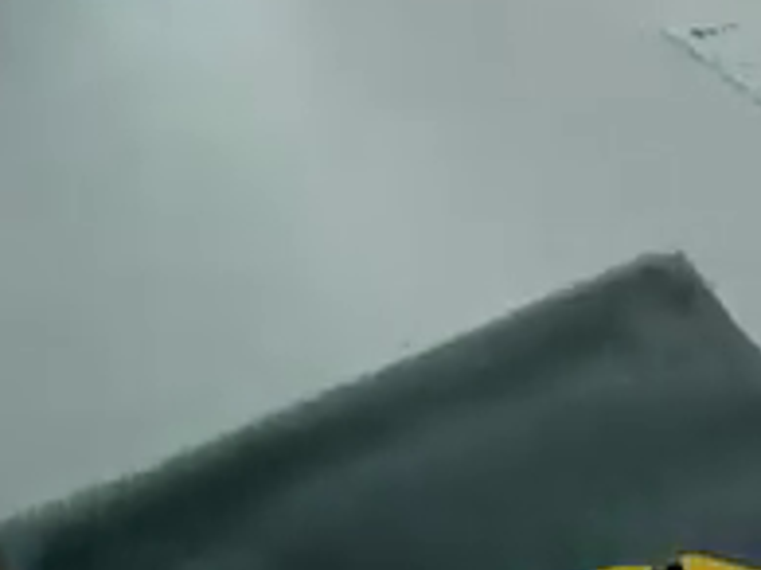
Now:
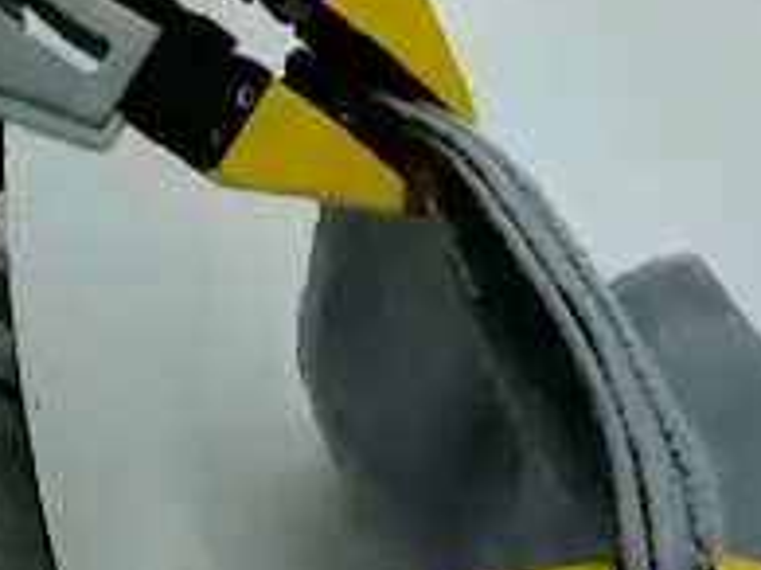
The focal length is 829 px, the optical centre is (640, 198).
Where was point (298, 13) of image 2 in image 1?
moved
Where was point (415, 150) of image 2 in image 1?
moved
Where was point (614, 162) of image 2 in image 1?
[372, 225]
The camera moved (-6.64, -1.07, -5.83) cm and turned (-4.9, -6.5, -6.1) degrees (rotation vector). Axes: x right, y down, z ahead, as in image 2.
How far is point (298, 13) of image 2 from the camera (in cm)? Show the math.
Match in image 1: it moved, so can't triangulate
Depth ≈ 15.7 cm
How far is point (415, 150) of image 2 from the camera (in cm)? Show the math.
Match in image 1: it moved, so can't triangulate
Depth ≈ 16.5 cm
